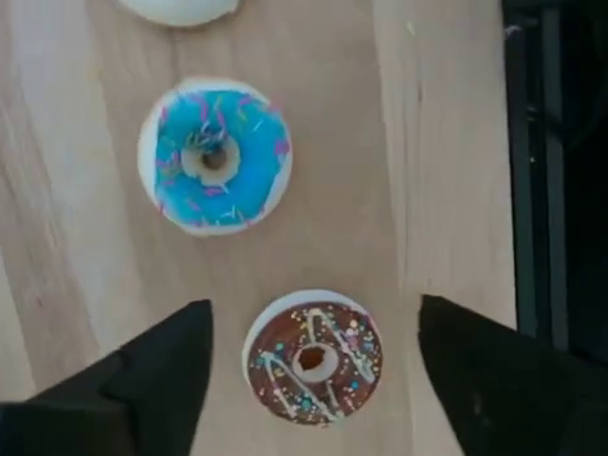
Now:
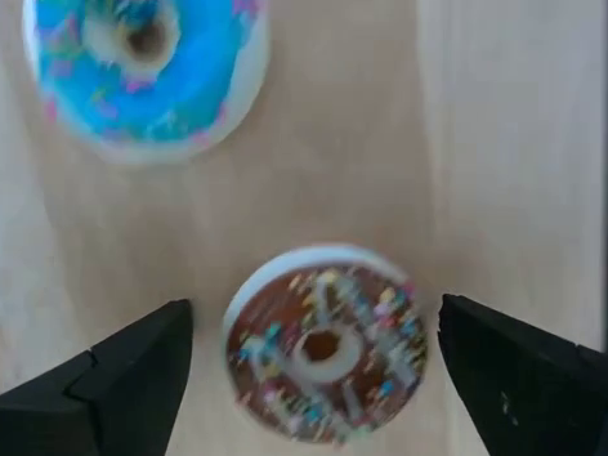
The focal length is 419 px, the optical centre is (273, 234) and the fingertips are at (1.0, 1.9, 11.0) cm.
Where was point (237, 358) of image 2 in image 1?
[256, 365]
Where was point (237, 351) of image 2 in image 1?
[256, 360]
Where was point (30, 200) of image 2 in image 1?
[125, 252]
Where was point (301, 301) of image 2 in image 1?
[299, 326]
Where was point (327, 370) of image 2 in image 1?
[316, 373]
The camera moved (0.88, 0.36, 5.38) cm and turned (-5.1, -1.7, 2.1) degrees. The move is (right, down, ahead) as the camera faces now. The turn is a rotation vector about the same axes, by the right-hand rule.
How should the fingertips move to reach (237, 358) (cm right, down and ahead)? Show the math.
Match in image 1: (256, 365)
Lens distortion: small
With the camera's turn undone = (256, 365) rotated by (5.1, 1.7, -2.1) degrees = (273, 325)
Shift in x = 273 - 237 = 36 px
Pixels from centre = 273 - 273 = 0 px
Depth = (focal length · move right - pixels from centre · move ahead) / shift = (419 · 0.88 - 0 · 5.38) / 36 = (368.72 - 0) / 36 = 368.72 / 36 = 10.2 cm
Right of the camera = (x - centre x) · depth / focal length = (237 - 273) · 10.2 / 419 = -0.9 cm
Down from the camera = (y - centre y) · depth / focal length = (358 - 234) · 10.2 / 419 = 3.0 cm
From the fingertips = (right, down, depth) - fingertips = (-0.9, 3.0, 10.2) - (1.0, 1.9, 11.0) = (-1.9, 1.1, -0.8) cm
Between the fingers? yes
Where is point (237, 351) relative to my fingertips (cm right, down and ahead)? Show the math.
Match in image 1: (256, 360)
Lens distortion: small
With the camera's turn undone = (256, 360) rotated by (5.1, 1.7, -2.1) degrees = (273, 321)
Shift in x = 273 - 237 = 36 px
Pixels from centre = 273 - 273 = 0 px
Depth = (focal length · move right - pixels from centre · move ahead) / shift = (419 · 0.88 - 0 · 5.38) / 36 = (368.72 - 0) / 36 = 368.72 / 36 = 10.2 cm
Right of the camera = (x - centre x) · depth / focal length = (237 - 273) · 10.2 / 419 = -0.9 cm
Down from the camera = (y - centre y) · depth / focal length = (351 - 234) · 10.2 / 419 = 2.8 cm
From the fingertips = (right, down, depth) - fingertips = (-0.9, 2.8, 10.2) - (1.0, 1.9, 11.0) = (-1.9, 0.9, -0.8) cm
Between the fingers? yes
